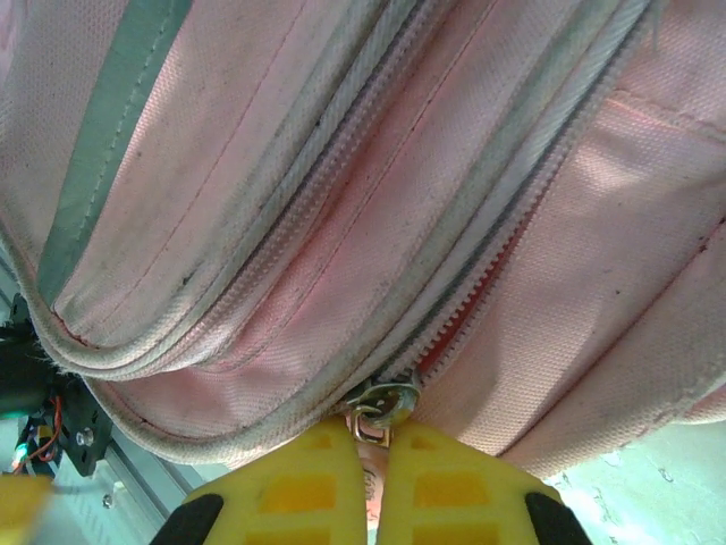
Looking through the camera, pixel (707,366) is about 7.0 cm away.
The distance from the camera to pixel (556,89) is 6.8 cm.
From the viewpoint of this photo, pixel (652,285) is 7.8 cm away.
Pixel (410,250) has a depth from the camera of 7.5 cm.
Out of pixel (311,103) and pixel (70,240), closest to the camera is pixel (311,103).
